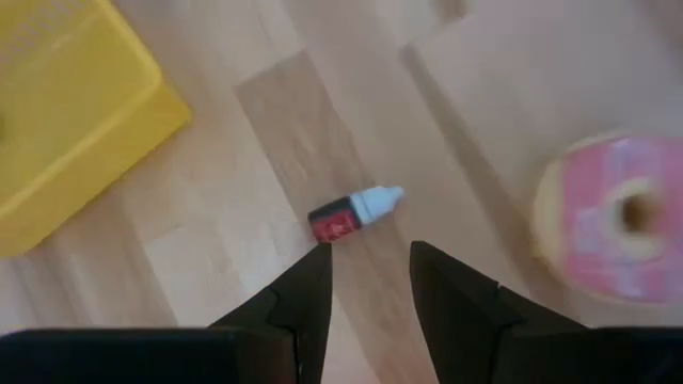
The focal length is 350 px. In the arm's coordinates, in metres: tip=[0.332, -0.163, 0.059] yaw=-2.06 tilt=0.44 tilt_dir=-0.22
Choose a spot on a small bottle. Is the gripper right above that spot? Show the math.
Small bottle: at (343, 217)
Going straight down, the gripper lands at: (381, 242)
Offset right in the picture ≈ -0.018 m
Offset up in the picture ≈ 0.013 m
Picture right, in the arm's axes = (cos(yaw), sin(yaw)) = (cos(-2.06), sin(-2.06)) = (-0.470, -0.883)
Picture up, in the arm's axes = (-sin(yaw), cos(yaw)) = (0.883, -0.470)
Move = offset right · picture right + offset up · picture up = -0.018 · (-0.470, -0.883) + 0.013 · (0.883, -0.470) = (0.020, 0.010) m
Target = tip + move = (0.332, -0.163) + (0.020, 0.010) = (0.352, -0.153) m
Length of the move = √(0.020² + 0.010²) = 0.022 m
Lined up (within 0.02 m)? 0.022 ≥ 0.02, so no
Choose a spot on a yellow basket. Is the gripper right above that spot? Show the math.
Yellow basket: at (91, 107)
Going straight down, the gripper lands at: (381, 242)
Offset right in the picture ≈ -0.161 m
Offset up in the picture ≈ 0.075 m
Picture right, in the arm's axes = (cos(yaw), sin(yaw)) = (cos(-2.06), sin(-2.06)) = (-0.470, -0.883)
Picture up, in the arm's axes = (-sin(yaw), cos(yaw)) = (0.883, -0.470)
Move = offset right · picture right + offset up · picture up = -0.161 · (-0.470, -0.883) + 0.075 · (0.883, -0.470) = (0.142, 0.107) m
Target = tip + move = (0.332, -0.163) + (0.142, 0.107) = (0.474, -0.056) m
Length of the move = √(0.142² + 0.107²) = 0.178 m
Lined up (within 0.02 m)? 0.178 ≥ 0.02, so no
